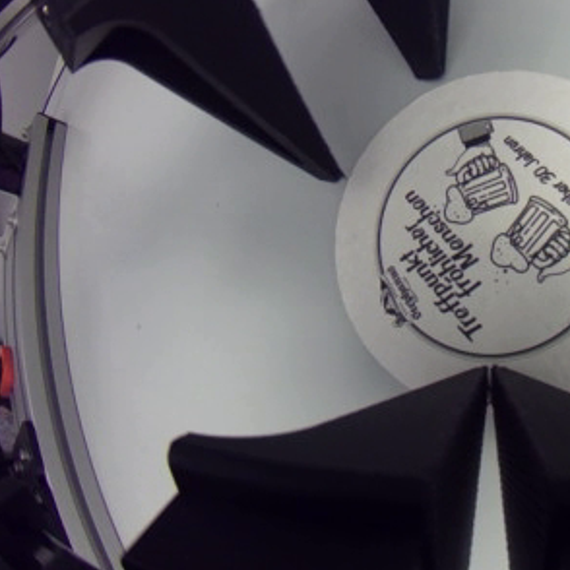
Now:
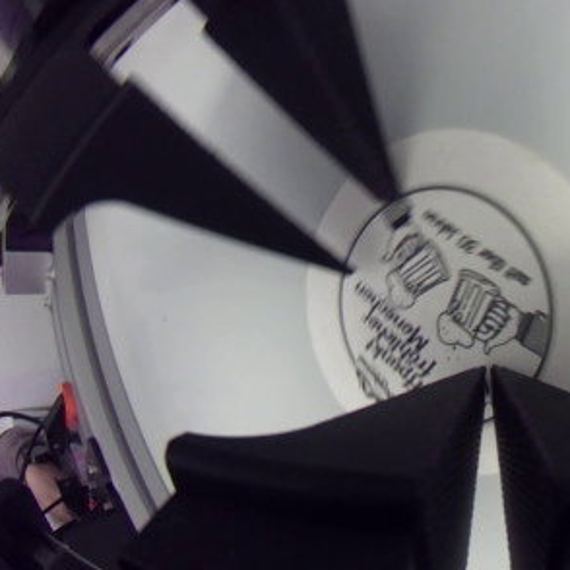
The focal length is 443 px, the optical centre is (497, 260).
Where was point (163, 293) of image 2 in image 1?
[151, 305]
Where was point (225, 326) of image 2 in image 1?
[231, 376]
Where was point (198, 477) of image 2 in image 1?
on the gripper
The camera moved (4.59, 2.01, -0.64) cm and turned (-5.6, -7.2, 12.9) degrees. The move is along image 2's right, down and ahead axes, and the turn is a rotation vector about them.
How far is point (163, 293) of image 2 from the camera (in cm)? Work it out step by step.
In image 1: (151, 305)
Lens distortion: too large to triangulate
Estimated depth ~ 18.8 cm
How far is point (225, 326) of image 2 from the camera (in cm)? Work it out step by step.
In image 1: (231, 376)
Lens distortion: too large to triangulate
Estimated depth ~ 16.3 cm
